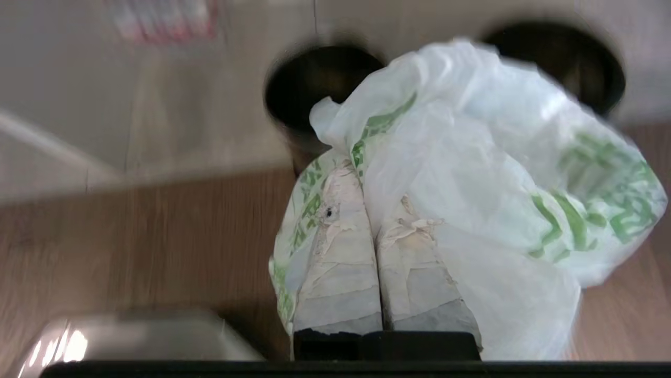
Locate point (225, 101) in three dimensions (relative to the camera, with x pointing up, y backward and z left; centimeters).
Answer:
(23.7, -88.5, 29.2)

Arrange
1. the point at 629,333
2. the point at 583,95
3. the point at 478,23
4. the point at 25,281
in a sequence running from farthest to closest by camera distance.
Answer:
the point at 478,23 > the point at 25,281 > the point at 629,333 > the point at 583,95

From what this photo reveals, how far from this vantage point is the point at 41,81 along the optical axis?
633mm

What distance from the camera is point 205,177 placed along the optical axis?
0.817 metres

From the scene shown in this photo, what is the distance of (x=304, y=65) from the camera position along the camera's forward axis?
0.571 meters

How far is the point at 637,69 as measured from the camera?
32.35 inches

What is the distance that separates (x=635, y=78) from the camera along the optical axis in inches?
32.00

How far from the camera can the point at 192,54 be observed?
932 millimetres

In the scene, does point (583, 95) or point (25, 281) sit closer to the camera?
point (583, 95)

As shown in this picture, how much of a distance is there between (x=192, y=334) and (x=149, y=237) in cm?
39.5

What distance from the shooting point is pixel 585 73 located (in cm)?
52.9

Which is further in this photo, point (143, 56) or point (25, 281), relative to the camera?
point (143, 56)

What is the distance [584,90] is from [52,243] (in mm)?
1136

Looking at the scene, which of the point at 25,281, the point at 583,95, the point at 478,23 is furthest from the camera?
the point at 478,23

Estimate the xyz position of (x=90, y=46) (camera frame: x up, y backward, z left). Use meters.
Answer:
(0.332, -0.763, 0.562)

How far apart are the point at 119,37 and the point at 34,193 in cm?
45.1

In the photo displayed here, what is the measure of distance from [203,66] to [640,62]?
1125mm

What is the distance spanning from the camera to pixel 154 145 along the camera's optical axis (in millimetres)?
859

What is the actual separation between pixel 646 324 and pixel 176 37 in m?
1.234

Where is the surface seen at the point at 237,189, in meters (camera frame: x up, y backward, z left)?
(0.005, -0.798, 0.235)

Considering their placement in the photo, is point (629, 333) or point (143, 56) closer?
point (629, 333)

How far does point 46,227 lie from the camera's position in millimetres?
809

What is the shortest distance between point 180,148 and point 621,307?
1.037 metres
